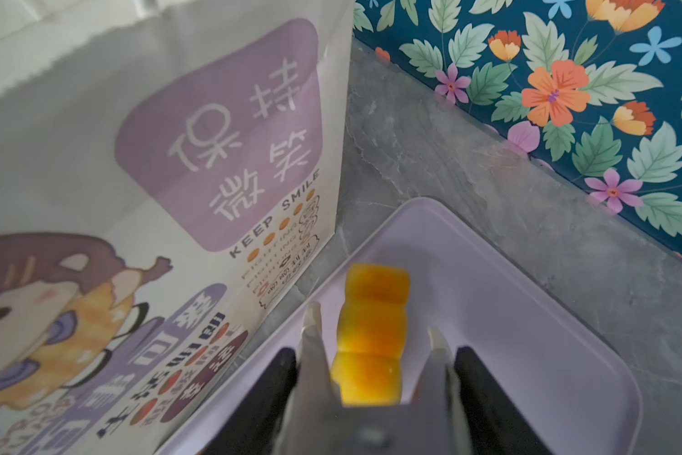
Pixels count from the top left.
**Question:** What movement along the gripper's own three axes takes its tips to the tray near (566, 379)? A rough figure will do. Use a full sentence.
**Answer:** Go 7 inches to the right, 7 inches down and 5 inches forward.

